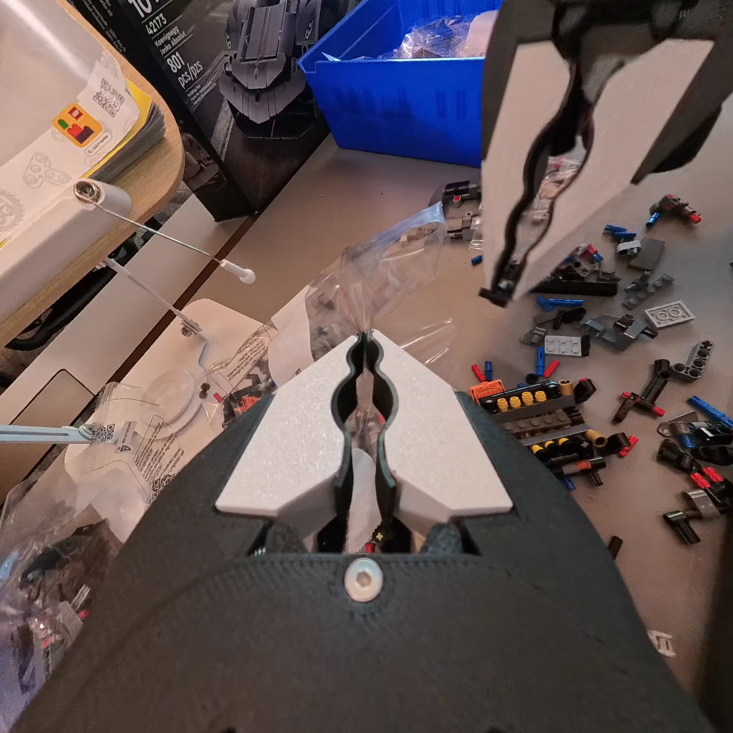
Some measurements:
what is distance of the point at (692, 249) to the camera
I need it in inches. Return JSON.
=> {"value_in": 9.6}
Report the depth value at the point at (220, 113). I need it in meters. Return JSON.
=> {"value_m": 0.346}
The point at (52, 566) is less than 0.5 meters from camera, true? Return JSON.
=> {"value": true}
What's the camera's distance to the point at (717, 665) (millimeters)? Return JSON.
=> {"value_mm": 144}
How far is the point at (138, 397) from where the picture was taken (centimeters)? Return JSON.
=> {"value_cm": 32.4}
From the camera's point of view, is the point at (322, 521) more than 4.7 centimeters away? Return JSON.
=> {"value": true}
